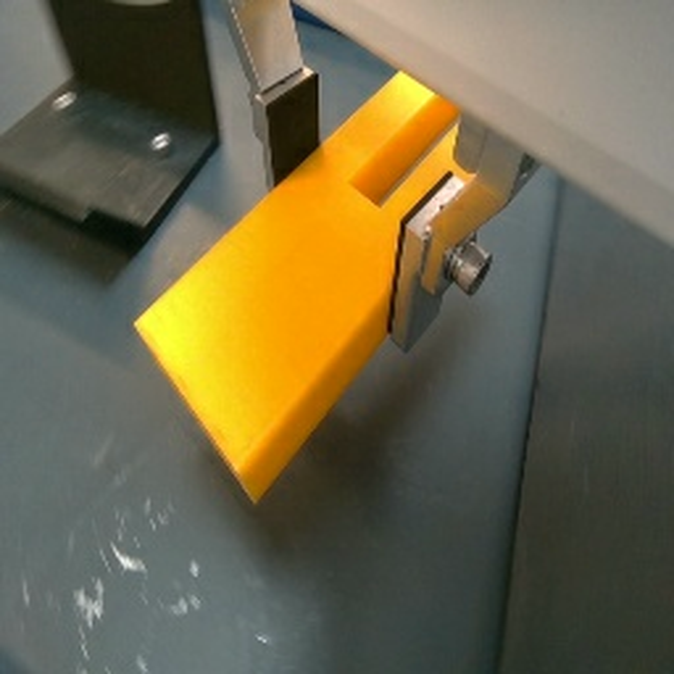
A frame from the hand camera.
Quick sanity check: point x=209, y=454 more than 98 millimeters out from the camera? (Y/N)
Y
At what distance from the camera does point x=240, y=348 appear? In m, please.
0.128 meters
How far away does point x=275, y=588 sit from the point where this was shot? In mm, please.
149 millimeters
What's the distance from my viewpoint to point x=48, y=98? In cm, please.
27.2 centimeters
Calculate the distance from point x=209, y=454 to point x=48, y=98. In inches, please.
9.1 inches
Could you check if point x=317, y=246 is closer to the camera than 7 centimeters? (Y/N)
N
